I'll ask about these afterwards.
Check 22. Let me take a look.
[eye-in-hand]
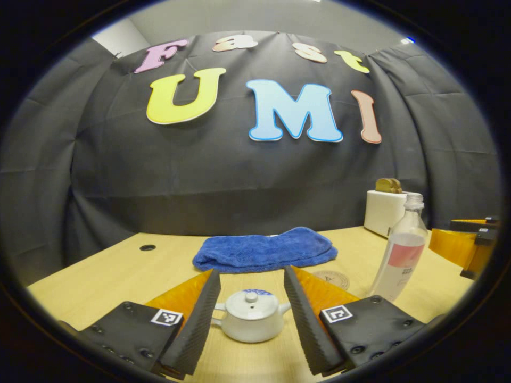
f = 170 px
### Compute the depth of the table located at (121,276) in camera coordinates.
about 25.4 cm

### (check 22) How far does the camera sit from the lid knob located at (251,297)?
about 15.9 cm

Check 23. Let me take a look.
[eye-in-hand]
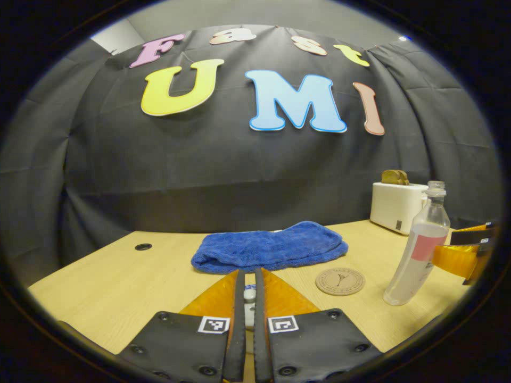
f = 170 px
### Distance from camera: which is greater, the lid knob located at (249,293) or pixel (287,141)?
pixel (287,141)

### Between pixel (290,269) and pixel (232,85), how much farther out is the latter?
about 22.8 cm

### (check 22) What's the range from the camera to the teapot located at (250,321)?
about 13.2 cm

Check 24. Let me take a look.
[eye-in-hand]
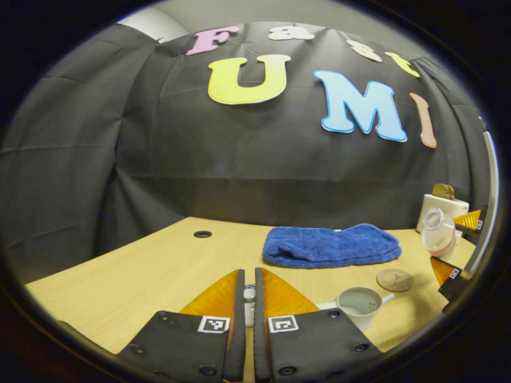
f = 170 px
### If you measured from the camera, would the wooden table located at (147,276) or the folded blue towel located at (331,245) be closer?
the wooden table

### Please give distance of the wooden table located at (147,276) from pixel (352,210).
about 64.8 cm

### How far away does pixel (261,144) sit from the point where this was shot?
about 56.9 cm

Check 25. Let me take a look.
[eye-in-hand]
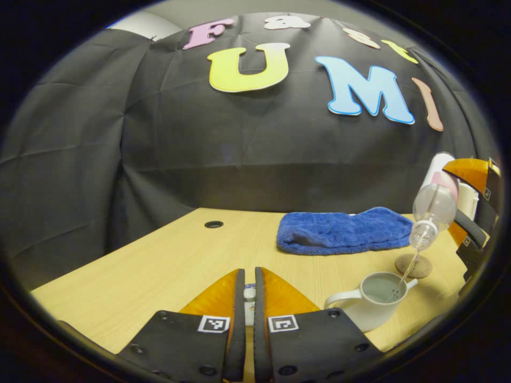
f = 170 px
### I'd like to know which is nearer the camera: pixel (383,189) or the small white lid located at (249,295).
the small white lid located at (249,295)

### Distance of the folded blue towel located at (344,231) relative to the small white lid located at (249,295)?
about 32.2 cm

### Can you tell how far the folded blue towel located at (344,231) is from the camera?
about 34.0 cm

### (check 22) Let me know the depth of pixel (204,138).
about 58.7 cm

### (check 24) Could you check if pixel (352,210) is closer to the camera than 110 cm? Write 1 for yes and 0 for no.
1

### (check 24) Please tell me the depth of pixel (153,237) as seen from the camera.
about 41.0 cm

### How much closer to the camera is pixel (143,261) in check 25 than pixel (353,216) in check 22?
34.9 cm

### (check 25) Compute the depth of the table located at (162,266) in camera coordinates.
about 25.3 cm

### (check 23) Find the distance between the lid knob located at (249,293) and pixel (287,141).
about 55.8 cm

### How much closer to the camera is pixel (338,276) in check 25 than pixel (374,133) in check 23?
33.2 cm

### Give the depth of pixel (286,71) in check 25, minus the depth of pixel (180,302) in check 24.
29.2 cm

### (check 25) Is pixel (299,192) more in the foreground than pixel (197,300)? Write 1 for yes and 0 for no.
0

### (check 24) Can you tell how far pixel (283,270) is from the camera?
about 31.4 cm

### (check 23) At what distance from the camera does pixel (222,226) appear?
about 58.0 cm

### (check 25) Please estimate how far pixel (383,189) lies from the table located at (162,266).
about 70.2 cm

